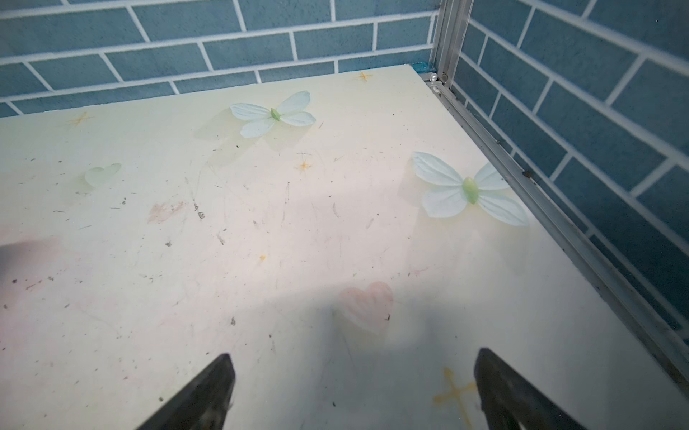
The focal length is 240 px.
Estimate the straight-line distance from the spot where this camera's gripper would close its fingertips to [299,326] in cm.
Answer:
7.1

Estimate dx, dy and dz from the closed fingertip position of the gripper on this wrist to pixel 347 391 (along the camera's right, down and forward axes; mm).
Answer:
(1, 41, 41)

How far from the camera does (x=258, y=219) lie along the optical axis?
0.211 meters

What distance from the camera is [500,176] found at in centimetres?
23.7

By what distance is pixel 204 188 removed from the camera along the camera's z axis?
0.236m

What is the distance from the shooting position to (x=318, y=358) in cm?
14.7

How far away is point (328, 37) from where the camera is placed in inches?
13.50

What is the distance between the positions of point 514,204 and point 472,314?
11.2 cm

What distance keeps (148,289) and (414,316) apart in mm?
190

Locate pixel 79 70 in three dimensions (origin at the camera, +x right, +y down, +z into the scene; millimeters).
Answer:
(-363, -190, 331)

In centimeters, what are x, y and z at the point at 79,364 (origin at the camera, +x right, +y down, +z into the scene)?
(-16.3, 8.3, 14.8)

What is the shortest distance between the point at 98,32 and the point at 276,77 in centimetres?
21.9

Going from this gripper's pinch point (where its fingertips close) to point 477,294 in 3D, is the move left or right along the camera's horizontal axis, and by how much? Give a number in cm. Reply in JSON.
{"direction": "right", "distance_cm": 9.3}

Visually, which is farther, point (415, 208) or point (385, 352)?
point (415, 208)

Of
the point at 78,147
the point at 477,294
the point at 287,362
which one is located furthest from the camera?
the point at 78,147

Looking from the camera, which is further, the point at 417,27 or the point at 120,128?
the point at 417,27

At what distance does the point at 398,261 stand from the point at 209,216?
0.550 feet

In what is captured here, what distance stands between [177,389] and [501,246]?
0.238 meters

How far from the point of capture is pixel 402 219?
8.19 inches

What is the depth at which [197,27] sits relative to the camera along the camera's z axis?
31.6 centimetres

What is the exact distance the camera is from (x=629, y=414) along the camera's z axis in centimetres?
12.9

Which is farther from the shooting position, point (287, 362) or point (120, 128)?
point (120, 128)

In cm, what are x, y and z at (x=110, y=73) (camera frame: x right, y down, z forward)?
(-32.8, -19.1, 33.8)

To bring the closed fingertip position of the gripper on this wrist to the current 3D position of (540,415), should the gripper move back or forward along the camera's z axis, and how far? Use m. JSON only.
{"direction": "back", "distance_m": 0.033}

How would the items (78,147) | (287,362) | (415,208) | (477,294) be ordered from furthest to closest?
(78,147), (415,208), (477,294), (287,362)

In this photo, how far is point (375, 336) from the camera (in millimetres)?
153

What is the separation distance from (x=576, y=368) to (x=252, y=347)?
7.62 inches
